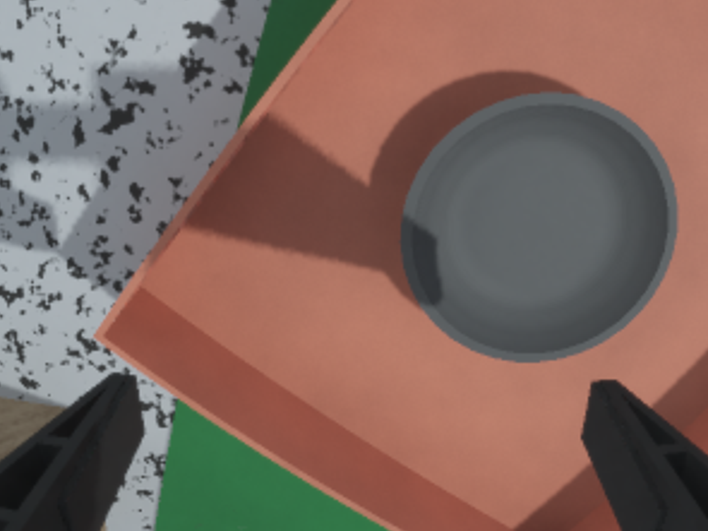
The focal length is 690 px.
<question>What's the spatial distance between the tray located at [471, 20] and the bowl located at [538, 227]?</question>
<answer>Approx. 6.0 centimeters.</answer>
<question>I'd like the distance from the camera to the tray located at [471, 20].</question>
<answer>Approx. 17.2 centimeters.</answer>
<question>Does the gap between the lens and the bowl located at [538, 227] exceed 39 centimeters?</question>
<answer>Nope.</answer>
